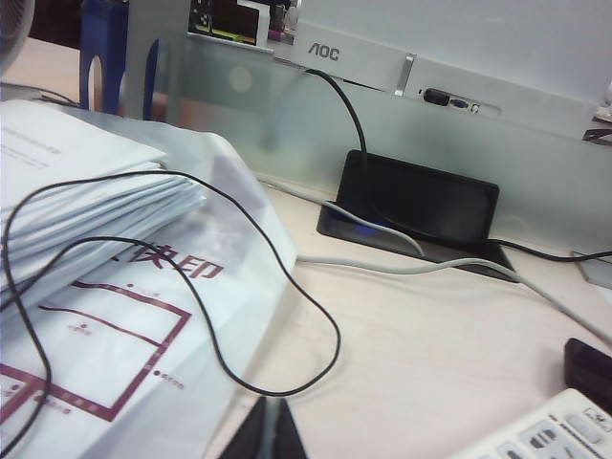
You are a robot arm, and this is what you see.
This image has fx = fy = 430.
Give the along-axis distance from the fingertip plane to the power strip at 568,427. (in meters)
0.129 m

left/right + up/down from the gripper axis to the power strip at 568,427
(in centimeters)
Right: 17.9 cm, down: 17.9 cm

